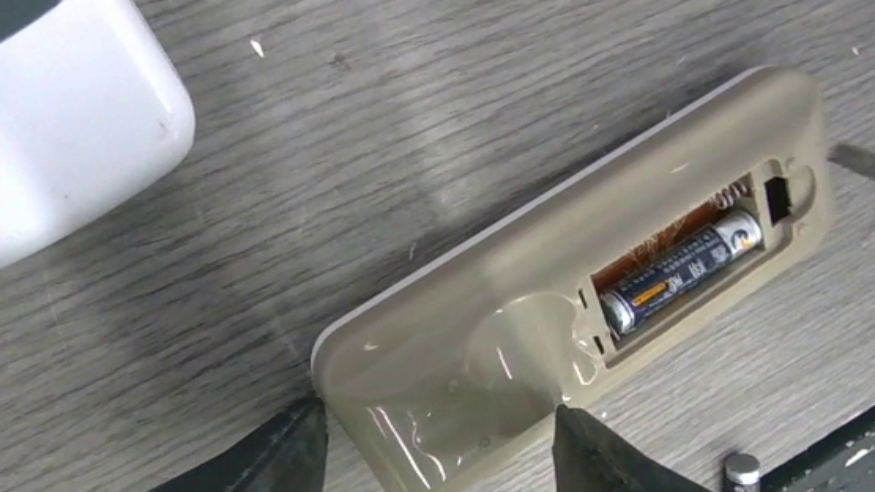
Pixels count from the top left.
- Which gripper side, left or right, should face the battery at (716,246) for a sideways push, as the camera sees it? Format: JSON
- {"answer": "right"}
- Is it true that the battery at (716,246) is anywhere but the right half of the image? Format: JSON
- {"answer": "no"}
